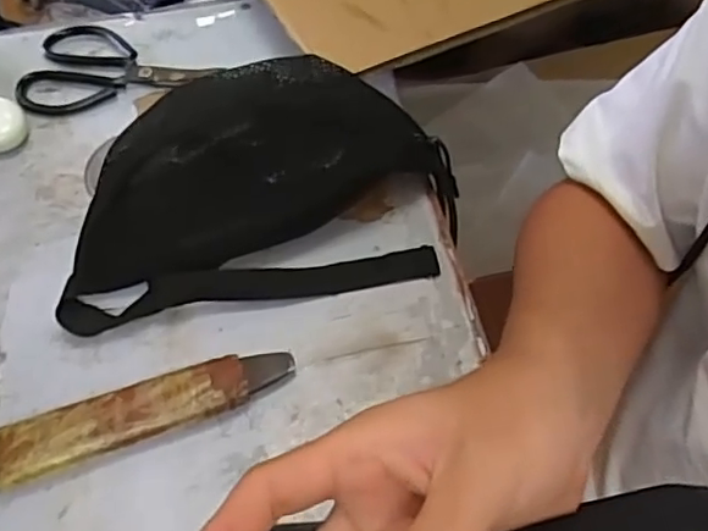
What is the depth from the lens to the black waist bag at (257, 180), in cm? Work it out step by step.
Opposite edges: (76, 243), (455, 177)
Real size parallel to the image plane ≈ 27.5 cm
Apparent size = √((455 − 76)² + (243 − 177)²) = 385 px
Focal length ≈ 730 px
Distance from the camera = focal length × real size ÷ apparent size = 730 × 27.5 ÷ 385 = 52.1 cm
